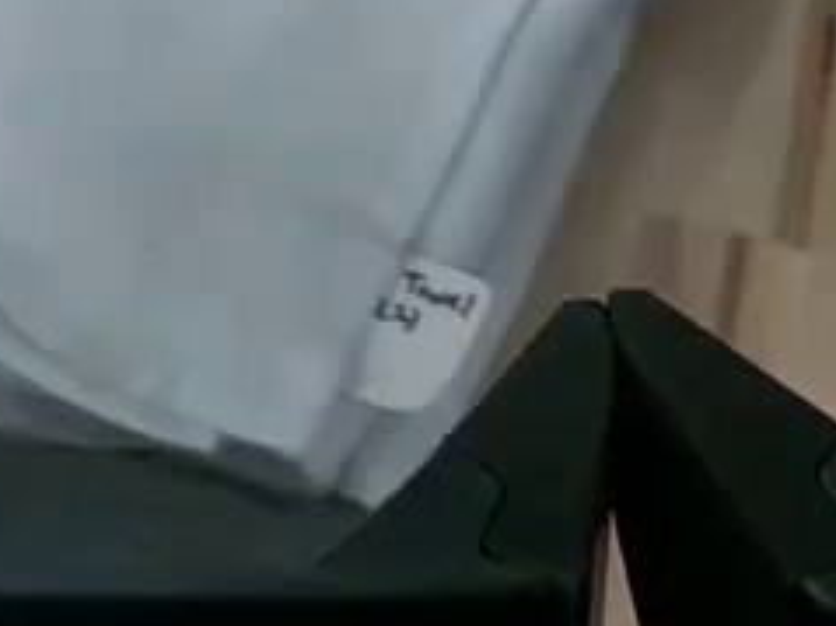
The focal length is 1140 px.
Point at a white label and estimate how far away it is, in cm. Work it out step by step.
Location: (431, 309)
Edge pixels: (392, 408), (448, 268)
Size in the image = √((448 − 392)² + (408 − 268)²) = 151 px
Real size ≈ 3.2 cm
Distance = focal length × real size / size in the image = 1140 × 3.2 / 151 = 24.2 cm
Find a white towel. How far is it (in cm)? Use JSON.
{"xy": [145, 57], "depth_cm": 27.0}
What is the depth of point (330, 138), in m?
0.263
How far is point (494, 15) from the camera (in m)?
0.279
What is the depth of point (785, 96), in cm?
30.2
